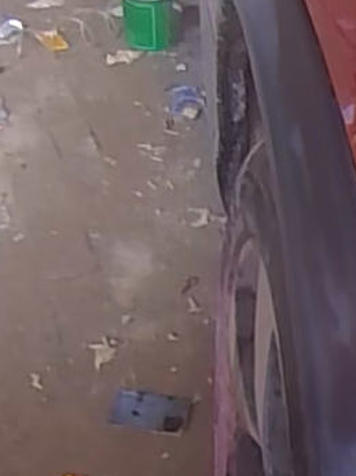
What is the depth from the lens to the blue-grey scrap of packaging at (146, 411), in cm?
124.4
